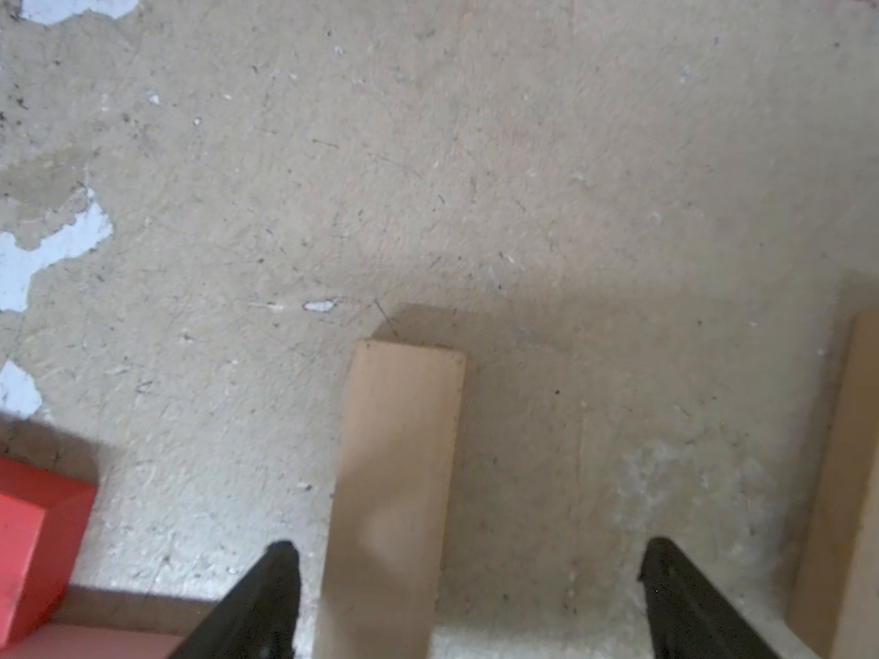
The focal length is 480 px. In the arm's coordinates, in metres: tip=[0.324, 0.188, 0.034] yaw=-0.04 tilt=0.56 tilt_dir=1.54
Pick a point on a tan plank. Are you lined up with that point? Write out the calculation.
Tan plank: pixel (406, 383)
Spot straight below the gripper: (463, 527)
Offset right in the image ≈ -0.012 m
Offset up in the image ≈ 0.034 m
Image right, in the arm's axes = (cos(yaw), sin(yaw)) = (cos(-0.04), sin(-0.04)) = (0.999, -0.040)
Image up, in the arm's axes = (-sin(yaw), cos(yaw)) = (0.040, 0.999)
Move = offset right × image right + offset up × image up = -0.012 × (0.999, -0.040) + 0.034 × (0.040, 0.999) = (-0.011, 0.034) m
New position = tip + move = (0.324, 0.188) + (-0.011, 0.034) = (0.313, 0.222) m
Length of the move = √((-0.011)² + 0.034²) = 0.036 m
Lined up (within 0.02 m)? 0.036 ≥ 0.02, so no
